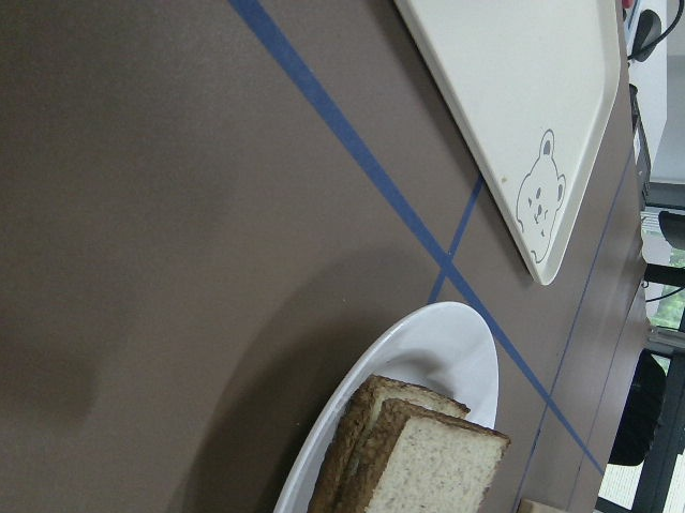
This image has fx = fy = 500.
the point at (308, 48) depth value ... 198mm
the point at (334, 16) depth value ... 206mm
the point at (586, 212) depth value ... 583mm
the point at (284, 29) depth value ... 187mm
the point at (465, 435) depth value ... 254mm
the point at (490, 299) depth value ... 403mm
